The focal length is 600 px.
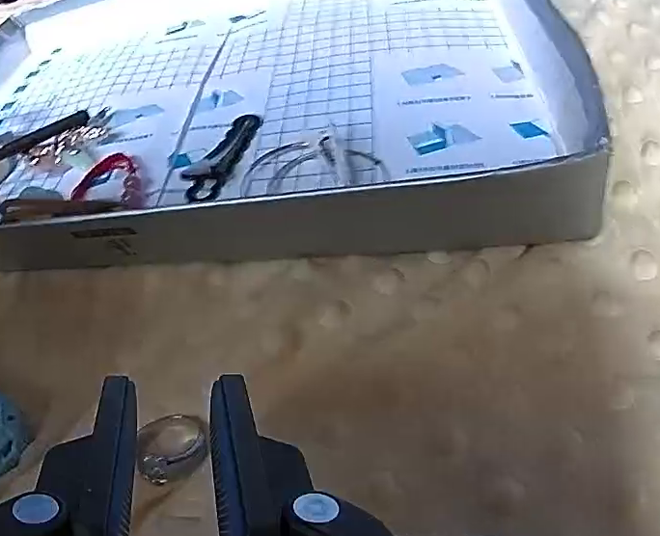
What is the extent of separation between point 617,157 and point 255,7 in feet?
0.808

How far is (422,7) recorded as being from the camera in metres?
0.306

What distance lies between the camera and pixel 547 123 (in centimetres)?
22.2

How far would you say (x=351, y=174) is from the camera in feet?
0.720

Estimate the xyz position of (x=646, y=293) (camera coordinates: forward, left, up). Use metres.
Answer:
(0.161, -0.097, -0.008)

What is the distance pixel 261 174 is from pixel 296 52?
97 millimetres

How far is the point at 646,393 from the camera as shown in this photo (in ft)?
0.451

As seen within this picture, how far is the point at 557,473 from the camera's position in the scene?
12.9cm

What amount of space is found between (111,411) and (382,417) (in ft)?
0.246

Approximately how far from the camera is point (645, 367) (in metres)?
0.143

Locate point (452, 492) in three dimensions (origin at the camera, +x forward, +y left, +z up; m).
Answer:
(0.132, -0.031, -0.052)

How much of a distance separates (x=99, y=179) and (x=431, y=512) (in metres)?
0.196

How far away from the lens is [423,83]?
0.830 ft

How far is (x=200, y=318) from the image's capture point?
7.40 inches

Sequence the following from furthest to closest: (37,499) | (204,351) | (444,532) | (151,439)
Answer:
(204,351) → (151,439) → (444,532) → (37,499)

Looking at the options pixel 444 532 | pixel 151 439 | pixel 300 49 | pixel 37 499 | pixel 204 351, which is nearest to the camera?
pixel 37 499

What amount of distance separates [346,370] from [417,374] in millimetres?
20

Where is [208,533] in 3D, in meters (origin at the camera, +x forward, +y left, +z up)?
(0.131, 0.026, -0.064)

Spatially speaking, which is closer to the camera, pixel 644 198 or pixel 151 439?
pixel 151 439

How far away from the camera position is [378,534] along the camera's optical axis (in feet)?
0.259

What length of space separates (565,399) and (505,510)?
34mm

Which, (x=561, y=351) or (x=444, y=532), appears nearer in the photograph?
(x=444, y=532)

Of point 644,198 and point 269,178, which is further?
point 269,178
